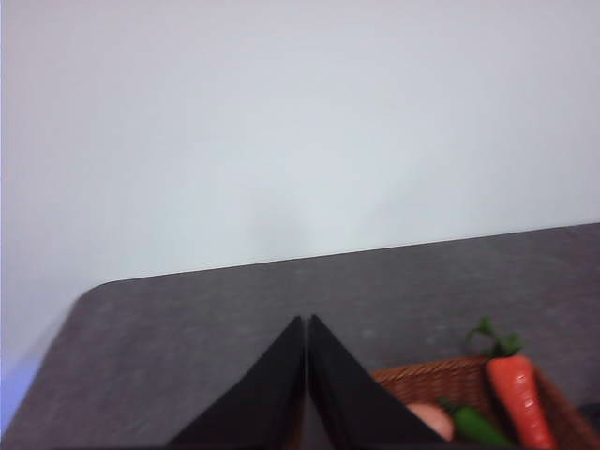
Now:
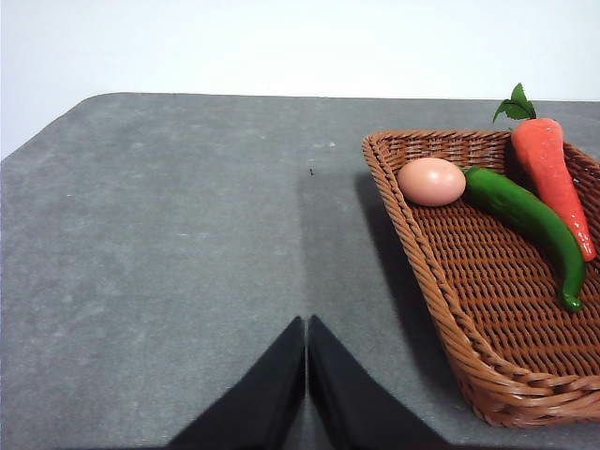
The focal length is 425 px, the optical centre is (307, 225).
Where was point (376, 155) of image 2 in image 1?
hidden
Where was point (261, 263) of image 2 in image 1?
out of view
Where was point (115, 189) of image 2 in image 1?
out of view
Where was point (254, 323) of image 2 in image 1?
out of view
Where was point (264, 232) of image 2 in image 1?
out of view
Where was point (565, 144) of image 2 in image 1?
[536, 374]
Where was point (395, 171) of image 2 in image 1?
hidden
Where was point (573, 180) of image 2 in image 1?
[547, 418]
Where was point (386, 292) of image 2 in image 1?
out of view
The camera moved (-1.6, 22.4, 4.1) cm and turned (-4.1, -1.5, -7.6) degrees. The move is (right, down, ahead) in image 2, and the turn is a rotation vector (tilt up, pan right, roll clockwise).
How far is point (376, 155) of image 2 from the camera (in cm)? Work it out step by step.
In image 1: hidden, so can't triangulate
Estimated depth ≈ 36.9 cm
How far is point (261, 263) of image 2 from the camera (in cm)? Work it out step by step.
In image 1: out of view, so can't triangulate
Estimated depth ≈ 34.0 cm
